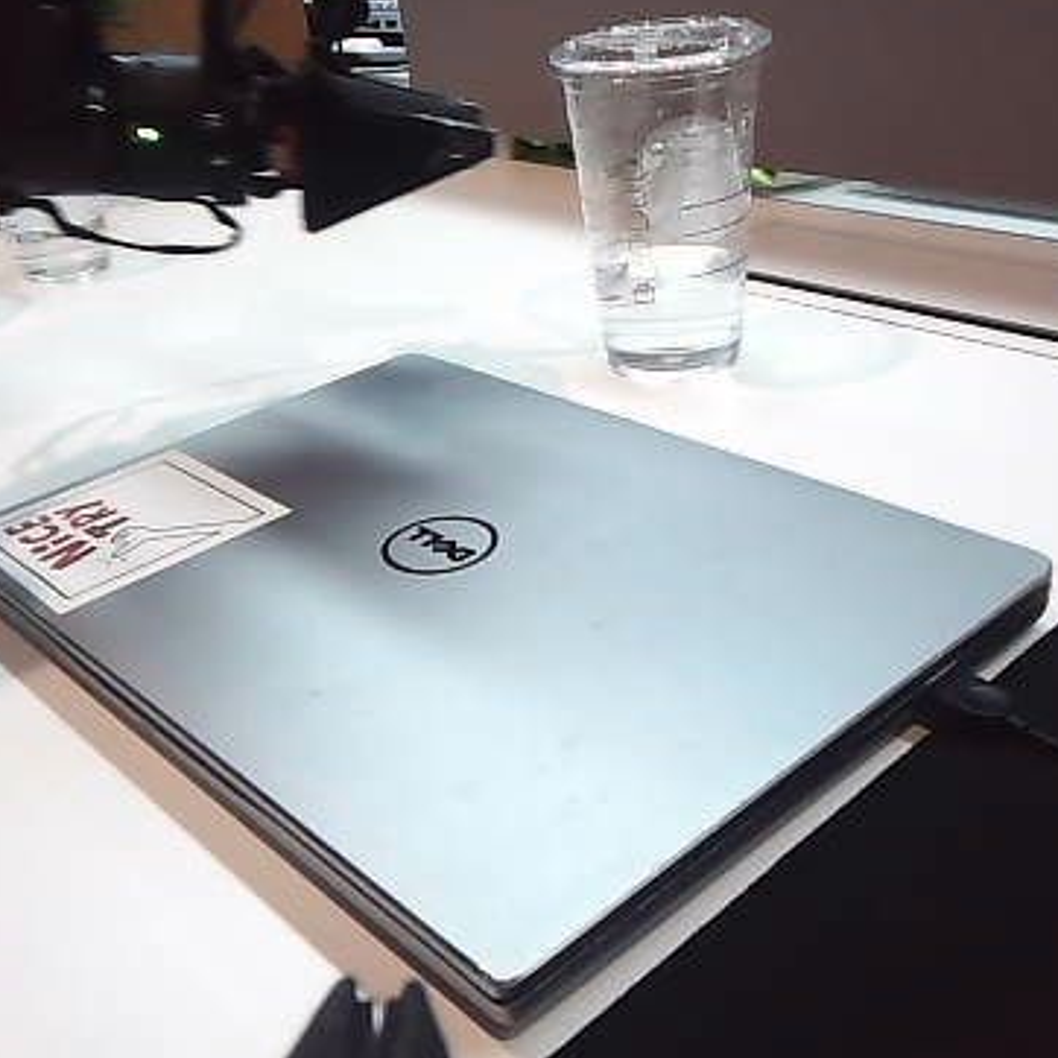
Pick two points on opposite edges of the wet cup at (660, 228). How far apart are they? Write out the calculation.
True size: about 15.8 cm
Edge pixels: (660, 18), (660, 372)
Size in pixels = 372 - 18 = 354 px
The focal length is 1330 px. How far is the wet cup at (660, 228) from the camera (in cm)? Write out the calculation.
Depth = focal length * true size / size in pixels = 1330 * 15.8 / 354 = 59.4 cm
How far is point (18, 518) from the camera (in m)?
0.504
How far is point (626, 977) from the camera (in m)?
0.298
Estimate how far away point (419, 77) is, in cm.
109.8
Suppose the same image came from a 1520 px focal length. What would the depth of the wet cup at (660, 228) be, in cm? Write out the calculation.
Depth = focal length * true size / size in pixels = 1520 * 15.8 / 354 = 67.8 cm
